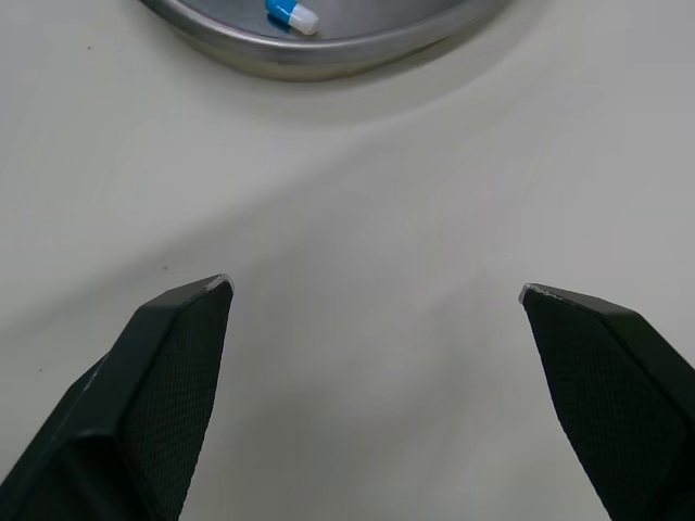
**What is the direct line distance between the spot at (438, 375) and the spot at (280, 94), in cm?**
9.8 cm

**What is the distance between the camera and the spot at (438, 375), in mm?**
119 mm

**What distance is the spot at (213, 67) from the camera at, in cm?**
13.2 cm

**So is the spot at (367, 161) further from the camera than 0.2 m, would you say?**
no

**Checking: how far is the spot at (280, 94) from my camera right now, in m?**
0.135 m

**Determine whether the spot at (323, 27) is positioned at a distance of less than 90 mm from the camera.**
no

